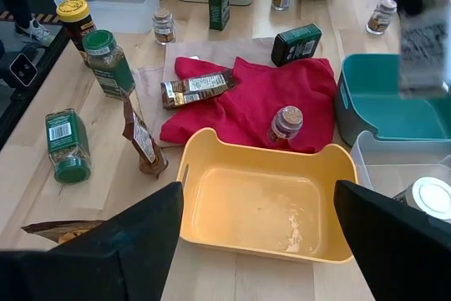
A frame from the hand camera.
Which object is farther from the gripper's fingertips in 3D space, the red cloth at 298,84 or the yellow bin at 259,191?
the red cloth
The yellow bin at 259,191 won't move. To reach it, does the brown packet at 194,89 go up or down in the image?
down
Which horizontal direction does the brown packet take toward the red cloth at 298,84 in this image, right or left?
right
